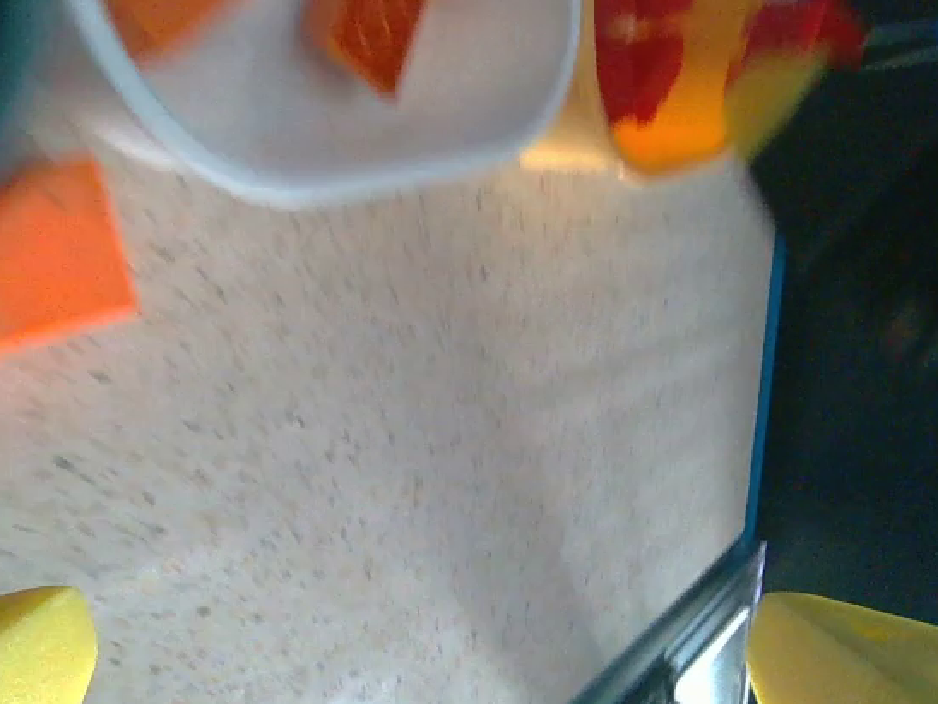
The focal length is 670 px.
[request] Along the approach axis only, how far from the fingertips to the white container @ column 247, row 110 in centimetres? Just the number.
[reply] 15.2
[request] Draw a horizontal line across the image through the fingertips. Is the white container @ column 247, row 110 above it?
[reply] yes
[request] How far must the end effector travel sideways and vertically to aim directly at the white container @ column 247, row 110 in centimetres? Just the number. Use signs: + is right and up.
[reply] [-5.4, 5.4]
